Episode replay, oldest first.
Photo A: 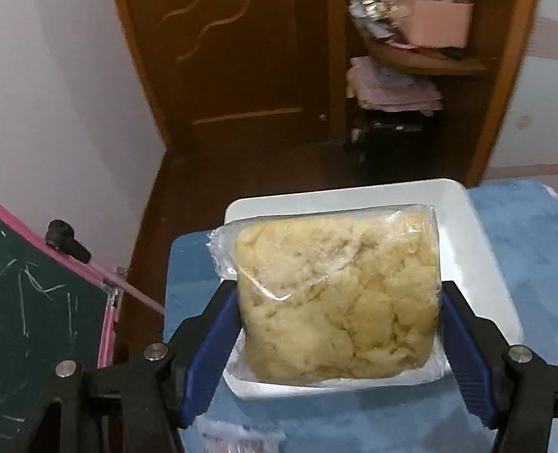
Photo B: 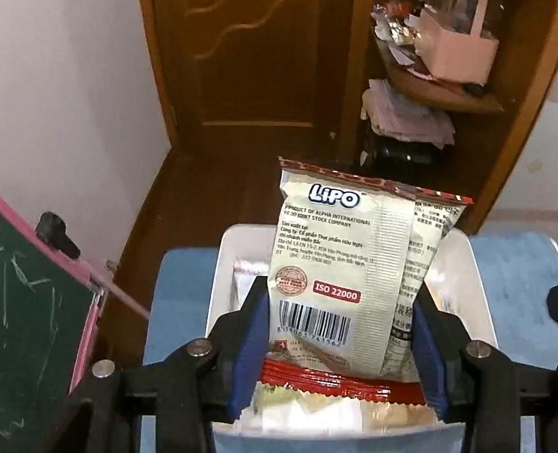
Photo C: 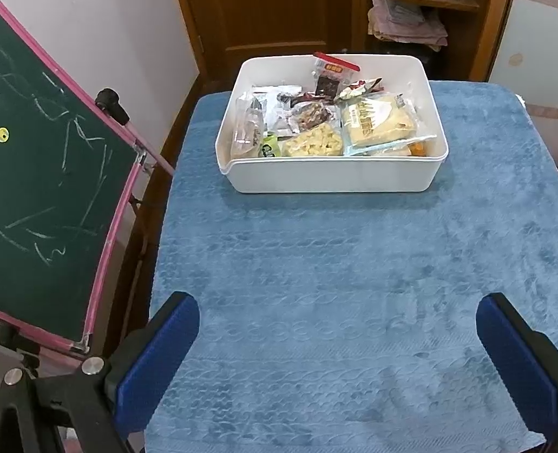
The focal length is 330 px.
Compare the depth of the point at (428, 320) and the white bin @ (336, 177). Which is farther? the white bin @ (336, 177)
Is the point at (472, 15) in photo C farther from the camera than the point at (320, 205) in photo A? yes
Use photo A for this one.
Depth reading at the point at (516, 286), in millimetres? approx. 381 millimeters
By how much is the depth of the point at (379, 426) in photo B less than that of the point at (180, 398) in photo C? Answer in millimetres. 60 millimeters
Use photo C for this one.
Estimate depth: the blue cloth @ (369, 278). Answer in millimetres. approx. 409 millimeters
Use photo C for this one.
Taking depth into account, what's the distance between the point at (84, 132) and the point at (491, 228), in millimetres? approx. 804 millimeters
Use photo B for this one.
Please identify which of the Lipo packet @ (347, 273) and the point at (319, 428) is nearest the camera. the Lipo packet @ (347, 273)
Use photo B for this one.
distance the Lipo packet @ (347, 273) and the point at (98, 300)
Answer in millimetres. approx. 655 millimeters
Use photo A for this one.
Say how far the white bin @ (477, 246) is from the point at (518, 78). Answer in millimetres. approx. 612 millimeters
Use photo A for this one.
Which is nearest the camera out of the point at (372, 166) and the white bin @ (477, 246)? the white bin @ (477, 246)
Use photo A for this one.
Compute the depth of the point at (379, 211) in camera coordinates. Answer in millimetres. approx. 107 millimeters
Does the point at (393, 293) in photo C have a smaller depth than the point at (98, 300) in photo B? yes
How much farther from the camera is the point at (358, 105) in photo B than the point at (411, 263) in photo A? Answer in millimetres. 1248 millimeters
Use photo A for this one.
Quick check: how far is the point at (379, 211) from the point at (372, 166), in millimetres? approx. 1195 millimeters
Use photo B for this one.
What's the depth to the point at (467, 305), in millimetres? approx. 364 millimeters
